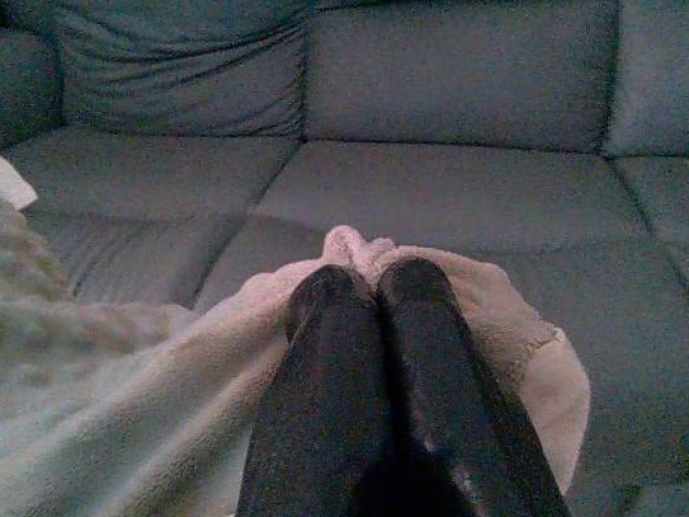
Tell me the distance from the viewpoint to the spot at <297, 173>. Report lengths in mm. A rough figure will do. Don't use digits.
eight hundred sixty-nine millimetres
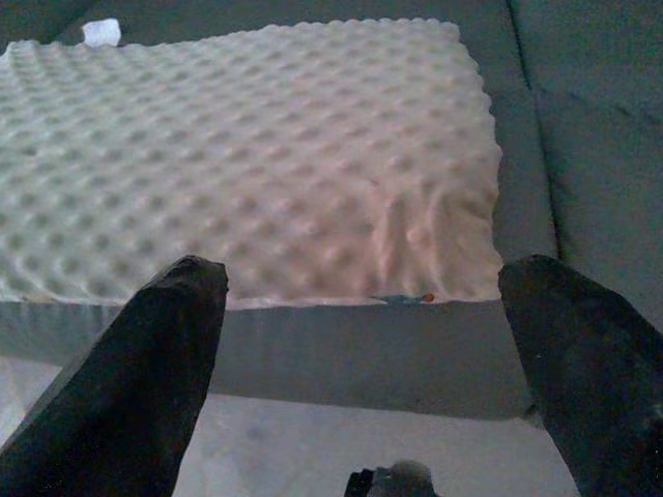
Tell me the distance from the viewpoint to the spot at <120, 324>. Report lengths in mm. A rough figure will do. Don't use digits.
sixty-seven millimetres
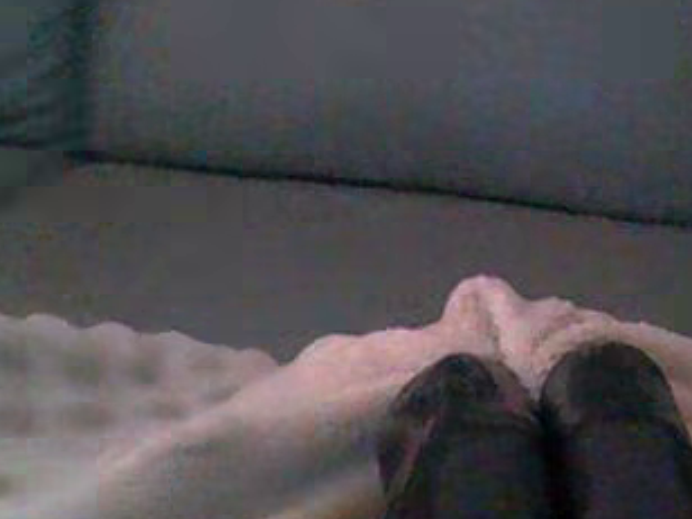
Tell me the distance from the viewpoint to the spot at <634, 102>. Report lengths in mm. A rough figure will do. Don't use digits.
six hundred twenty-two millimetres
